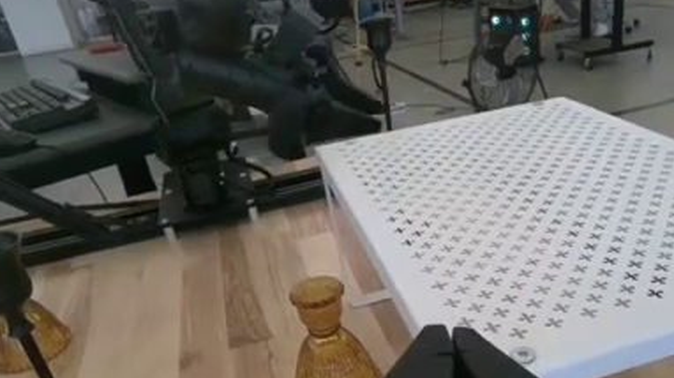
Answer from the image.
the white perforated stand at x=561, y=232 lateral side = Right.
